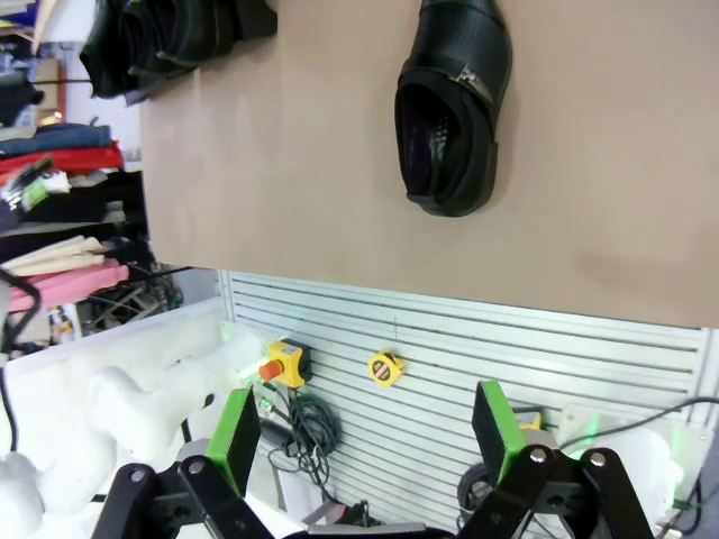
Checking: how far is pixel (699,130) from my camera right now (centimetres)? 25.6 cm.
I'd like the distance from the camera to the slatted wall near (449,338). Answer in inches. 24.8 in.
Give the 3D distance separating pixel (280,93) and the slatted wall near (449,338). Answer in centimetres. 45.2 cm.
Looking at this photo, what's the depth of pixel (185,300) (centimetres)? 280.9 cm.
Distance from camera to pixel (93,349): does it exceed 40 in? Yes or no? Yes.
